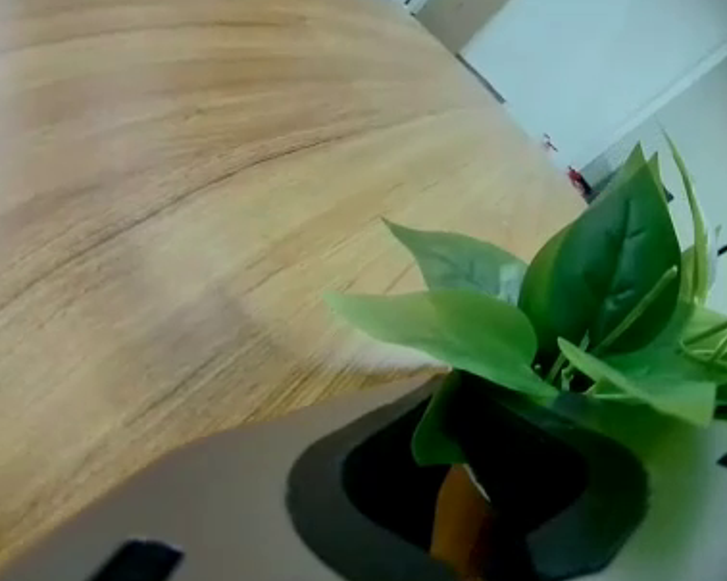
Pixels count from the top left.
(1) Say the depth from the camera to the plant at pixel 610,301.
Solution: 8.2 cm
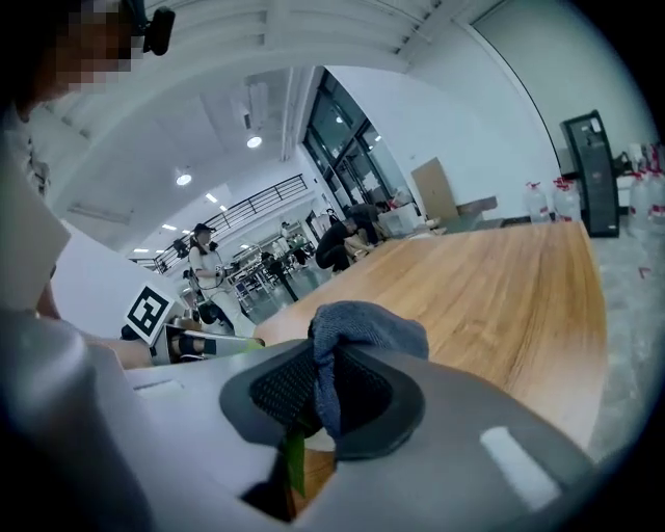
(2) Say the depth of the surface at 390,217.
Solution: 298.5 cm
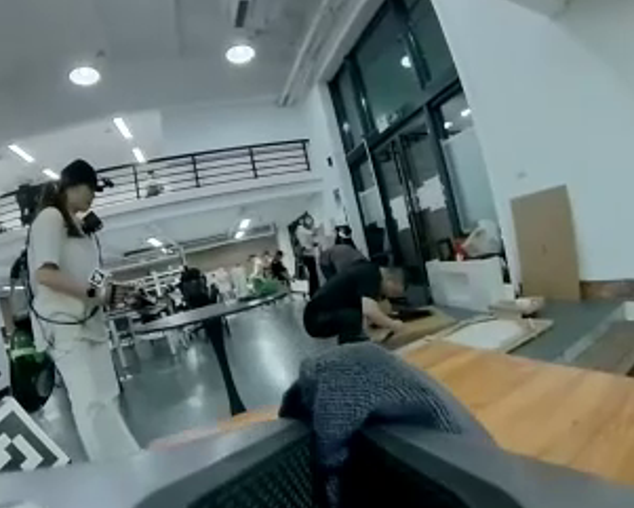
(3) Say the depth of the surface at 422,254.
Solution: 468.8 cm
